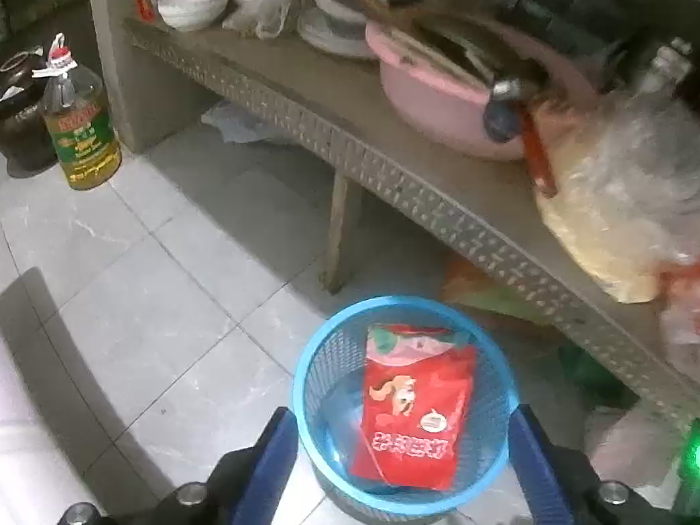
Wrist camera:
> The red printed snack packet near 419,371: how wide?
135mm
> Need depth of the red printed snack packet near 419,371 from the camera.
526mm
> Check the length of the red printed snack packet near 419,371.
200mm
